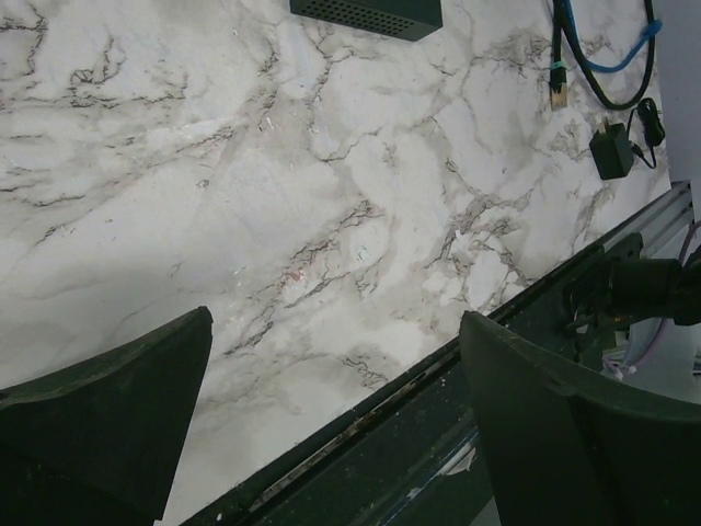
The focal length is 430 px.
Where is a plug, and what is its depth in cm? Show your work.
Position in the image: (609, 147)
Edge pixels: (592, 156), (630, 144)
Size in pixels = sqrt((630 - 592)**2 + (156 - 144)**2) = 40 px
Actual size ~ 4.1 cm
Distance = focal length * actual size / size in pixels = 430 * 4.1 / 40 = 44.1 cm
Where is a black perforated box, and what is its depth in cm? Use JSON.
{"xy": [400, 19], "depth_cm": 25.7}
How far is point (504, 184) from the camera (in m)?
0.36
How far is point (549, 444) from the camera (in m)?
0.08
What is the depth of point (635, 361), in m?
0.53
